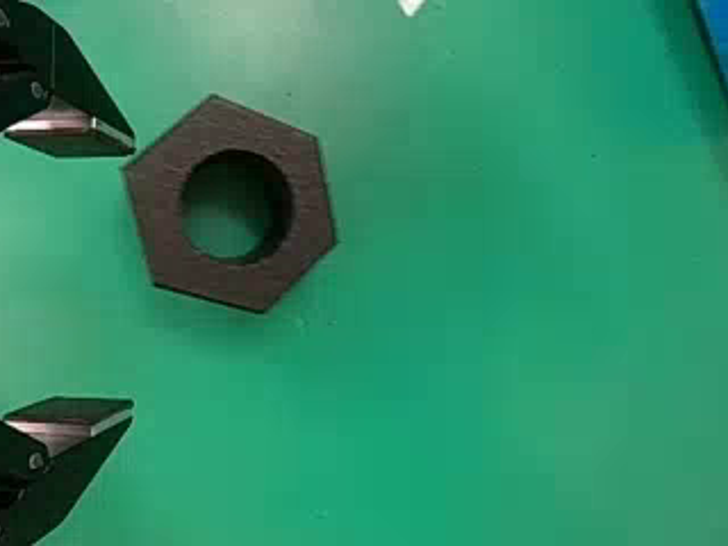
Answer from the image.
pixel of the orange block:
Orange block not visible.
